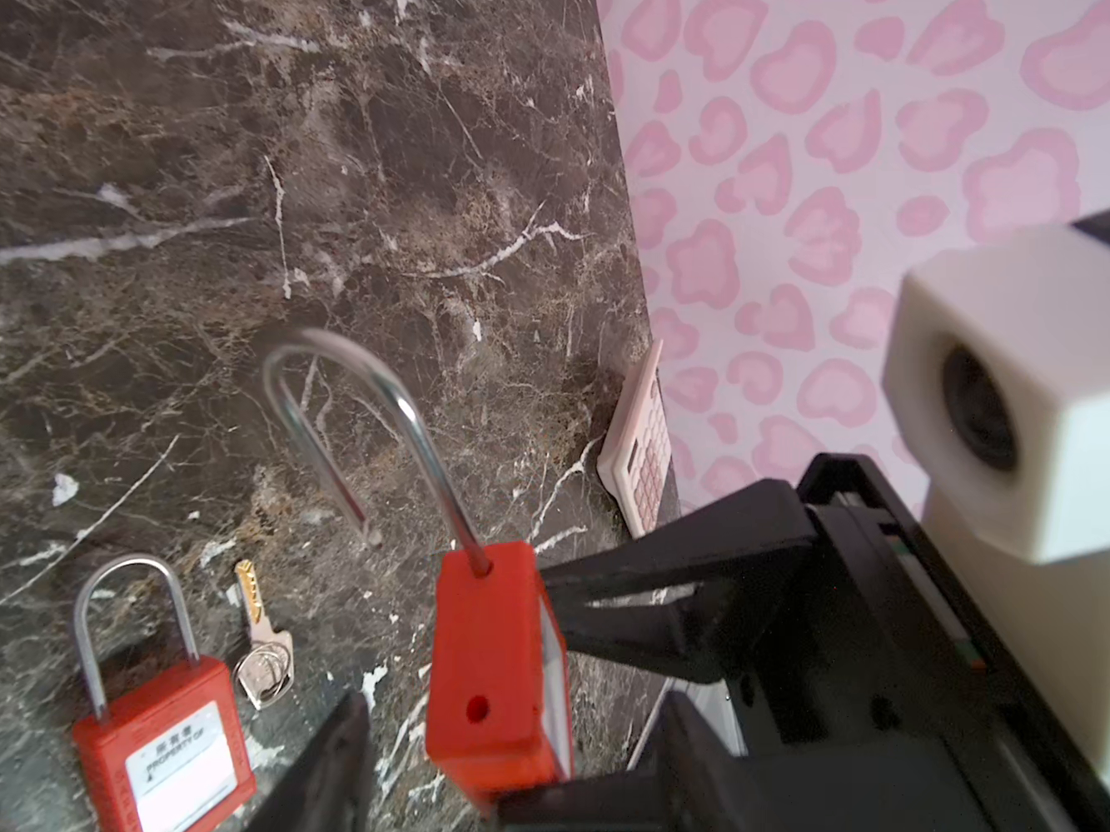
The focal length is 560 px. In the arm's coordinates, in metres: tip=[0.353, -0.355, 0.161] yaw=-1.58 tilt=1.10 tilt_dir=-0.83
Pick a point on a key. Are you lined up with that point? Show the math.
Key: pixel (262, 671)
Where the gripper would land if lowered straight down: (492, 723)
Gap right in the image: about 0.050 m (measured in the arm's xy plane; from this camera angle, the point appears left of the landing spot)
Gap up in the image: about -0.022 m (measured in the arm's xy plane; from this camera angle, the point appears above the landing spot)
Image right, in the arm's axes = (cos(yaw), sin(yaw)) = (cos(-1.58), sin(-1.58)) = (-0.009, -1.000)
Image up, in the arm's axes = (-sin(yaw), cos(yaw)) = (1.000, -0.009)
Move = gap right * image right + gap up * image up = 0.050 * (-0.009, -1.000) + (-0.022) * (1.000, -0.009) = (-0.022, -0.050) m
Target = tip + move = (0.353, -0.355) + (-0.022, -0.050) = (0.331, -0.405) m
Distance to move = sqrt((-0.022)^2 + (-0.050)^2) = 0.055 m
Lined up (within 0.02 m)? 0.055 >= 0.02, so no
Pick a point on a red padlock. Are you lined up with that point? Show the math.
Red padlock: pixel (162, 751)
Where the gripper would land if lowered straight down: (492, 723)
Gap right in the image: about 0.008 m (measured in the arm's xy plane; from this camera angle, the point appears left of the landing spot)
Gap up in the image: about -0.033 m
Image right, in the arm's axes = (cos(yaw), sin(yaw)) = (cos(-1.58), sin(-1.58)) = (-0.009, -1.000)
Image up, in the arm's axes = (-sin(yaw), cos(yaw)) = (1.000, -0.009)
Move = gap right * image right + gap up * image up = 0.008 * (-0.009, -1.000) + (-0.033) * (1.000, -0.009) = (-0.033, -0.008) m
Target = tip + move = (0.353, -0.355) + (-0.033, -0.008) = (0.320, -0.363) m
Distance to move = sqrt((-0.033)^2 + (-0.008)^2) = 0.034 m
Lined up (within 0.02 m)? 0.034 >= 0.02, so no
